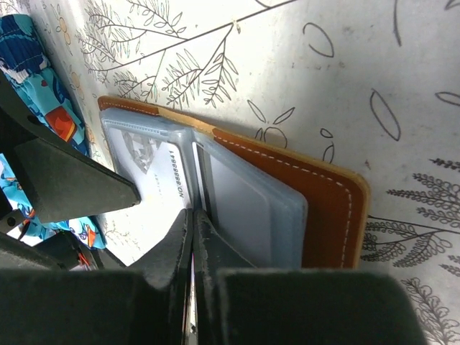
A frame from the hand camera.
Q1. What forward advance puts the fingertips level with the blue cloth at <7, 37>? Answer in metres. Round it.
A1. 0.13 metres

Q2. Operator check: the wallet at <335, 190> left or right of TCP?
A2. right

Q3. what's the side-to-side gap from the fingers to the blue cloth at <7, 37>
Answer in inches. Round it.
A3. 5 inches left

